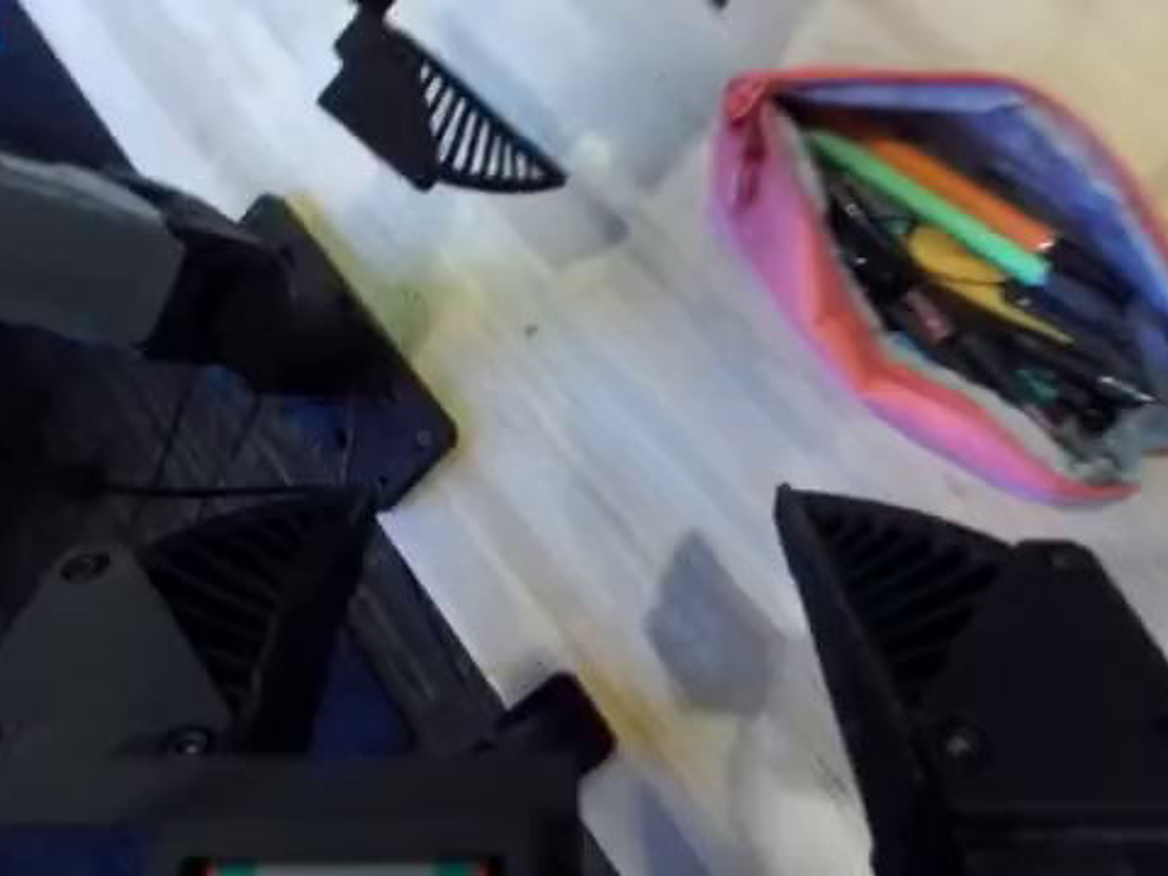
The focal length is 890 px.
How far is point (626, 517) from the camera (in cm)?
44.0
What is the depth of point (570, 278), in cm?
46.1
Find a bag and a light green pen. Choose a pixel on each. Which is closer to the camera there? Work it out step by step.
Bag: pixel (1003, 122), depth ≈ 30.4 cm
Light green pen: pixel (840, 149), depth ≈ 35.8 cm
Depths: 30.4 < 35.8
Answer: bag
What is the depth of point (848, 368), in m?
0.334
